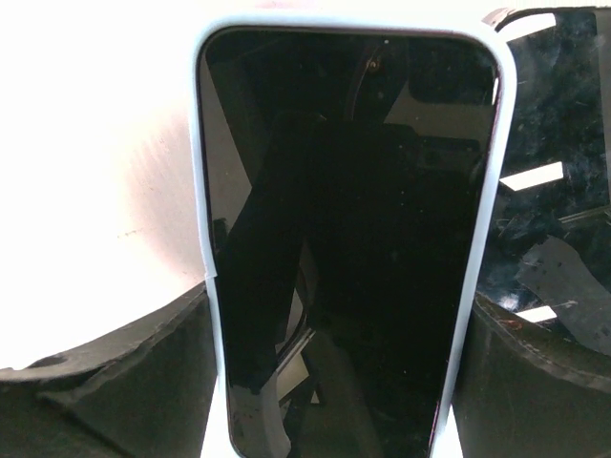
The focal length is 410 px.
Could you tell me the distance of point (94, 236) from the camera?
150mm

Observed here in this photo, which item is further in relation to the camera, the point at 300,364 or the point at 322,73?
the point at 300,364

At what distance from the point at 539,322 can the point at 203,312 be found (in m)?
0.115

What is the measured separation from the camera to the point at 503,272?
0.133 metres

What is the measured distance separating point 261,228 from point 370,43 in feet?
0.172

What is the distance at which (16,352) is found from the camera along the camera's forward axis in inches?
6.94

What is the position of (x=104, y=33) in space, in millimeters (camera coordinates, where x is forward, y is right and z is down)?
(123, -57, -56)

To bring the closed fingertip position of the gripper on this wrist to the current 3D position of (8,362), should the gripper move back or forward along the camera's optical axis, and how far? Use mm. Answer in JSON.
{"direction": "forward", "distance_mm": 30}

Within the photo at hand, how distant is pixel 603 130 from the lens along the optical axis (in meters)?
0.115

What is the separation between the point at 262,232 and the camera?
11.0 cm

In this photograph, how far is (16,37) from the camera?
0.413ft

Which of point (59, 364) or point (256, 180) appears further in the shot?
point (256, 180)

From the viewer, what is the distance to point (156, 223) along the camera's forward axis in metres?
0.145

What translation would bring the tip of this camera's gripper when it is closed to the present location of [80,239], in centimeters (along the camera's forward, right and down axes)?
(0.3, -9.0, -1.5)

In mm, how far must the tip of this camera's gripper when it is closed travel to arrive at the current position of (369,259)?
43

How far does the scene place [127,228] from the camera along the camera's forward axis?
0.147 metres

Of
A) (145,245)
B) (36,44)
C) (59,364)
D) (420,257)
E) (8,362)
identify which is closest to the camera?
(59,364)

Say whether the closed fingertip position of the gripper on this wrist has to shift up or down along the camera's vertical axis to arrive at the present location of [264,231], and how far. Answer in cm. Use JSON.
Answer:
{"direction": "up", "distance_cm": 1.8}

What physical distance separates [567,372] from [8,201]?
0.170 m

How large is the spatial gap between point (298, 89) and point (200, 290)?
0.219 feet

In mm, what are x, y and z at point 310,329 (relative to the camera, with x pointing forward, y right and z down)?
(119, 2, 29)

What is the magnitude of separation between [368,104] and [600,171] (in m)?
0.080

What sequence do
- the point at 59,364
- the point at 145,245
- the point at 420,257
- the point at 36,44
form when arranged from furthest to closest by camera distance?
the point at 145,245
the point at 36,44
the point at 420,257
the point at 59,364

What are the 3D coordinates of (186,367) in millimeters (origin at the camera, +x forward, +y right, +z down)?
(108, -30, 36)

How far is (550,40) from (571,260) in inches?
2.74

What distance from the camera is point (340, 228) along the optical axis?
0.106 metres
